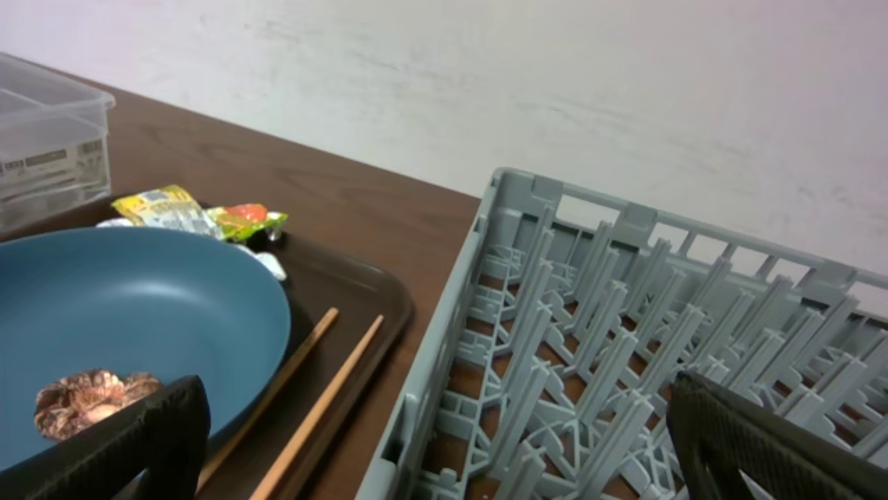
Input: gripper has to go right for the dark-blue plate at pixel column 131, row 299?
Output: No
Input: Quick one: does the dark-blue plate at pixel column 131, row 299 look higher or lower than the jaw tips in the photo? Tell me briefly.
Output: The dark-blue plate at pixel column 131, row 299 is higher in the photo.
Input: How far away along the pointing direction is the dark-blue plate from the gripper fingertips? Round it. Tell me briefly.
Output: Roughly 8 inches.
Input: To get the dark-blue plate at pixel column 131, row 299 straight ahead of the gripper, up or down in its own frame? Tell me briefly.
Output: Move down.
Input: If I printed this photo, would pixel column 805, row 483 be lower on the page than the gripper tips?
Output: Yes.
